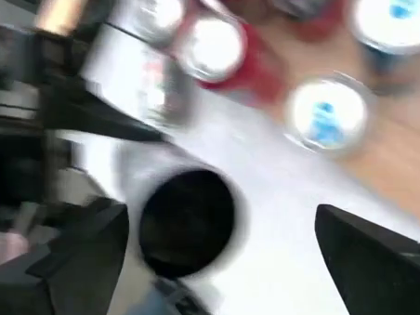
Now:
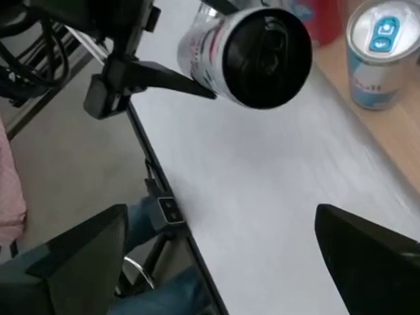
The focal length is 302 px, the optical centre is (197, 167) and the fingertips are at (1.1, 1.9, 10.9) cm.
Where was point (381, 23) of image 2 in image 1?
[317, 110]
